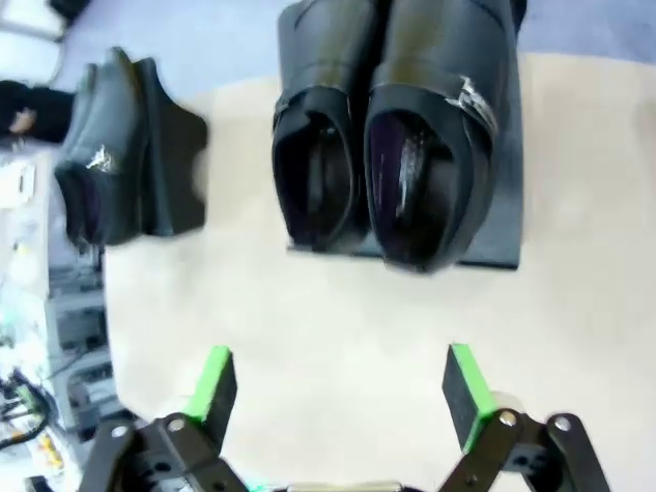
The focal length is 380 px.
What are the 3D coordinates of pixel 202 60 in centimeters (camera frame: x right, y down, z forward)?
(-66.4, -98.7, 175.1)

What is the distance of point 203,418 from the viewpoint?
3.72 inches

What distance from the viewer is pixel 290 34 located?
30.4 cm

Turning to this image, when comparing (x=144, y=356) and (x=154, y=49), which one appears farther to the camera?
(x=154, y=49)

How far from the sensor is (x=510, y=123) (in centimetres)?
25.7

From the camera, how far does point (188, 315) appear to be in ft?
1.827

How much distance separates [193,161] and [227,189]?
6.7 cm

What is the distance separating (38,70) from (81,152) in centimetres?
420.9

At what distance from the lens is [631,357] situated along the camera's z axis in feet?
0.910

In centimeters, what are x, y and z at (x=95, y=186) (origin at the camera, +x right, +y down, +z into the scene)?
(-29.6, -7.7, 41.2)

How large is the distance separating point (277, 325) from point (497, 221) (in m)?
0.307

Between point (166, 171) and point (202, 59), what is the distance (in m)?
1.636

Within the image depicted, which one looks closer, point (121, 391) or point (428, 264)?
point (428, 264)

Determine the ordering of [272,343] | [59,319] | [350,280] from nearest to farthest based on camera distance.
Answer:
[350,280] → [272,343] → [59,319]

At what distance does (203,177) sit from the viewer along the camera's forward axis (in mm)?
524

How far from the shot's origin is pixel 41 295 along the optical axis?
124.0cm

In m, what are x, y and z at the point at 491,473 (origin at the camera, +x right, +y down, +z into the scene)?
(0.038, 0.053, 0.070)

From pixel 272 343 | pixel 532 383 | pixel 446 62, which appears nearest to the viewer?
pixel 446 62

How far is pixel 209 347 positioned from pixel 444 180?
1.478 ft

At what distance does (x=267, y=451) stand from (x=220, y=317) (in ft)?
0.708

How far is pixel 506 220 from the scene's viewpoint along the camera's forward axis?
0.279 meters

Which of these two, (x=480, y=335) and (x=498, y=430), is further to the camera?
(x=480, y=335)

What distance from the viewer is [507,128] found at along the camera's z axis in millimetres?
258
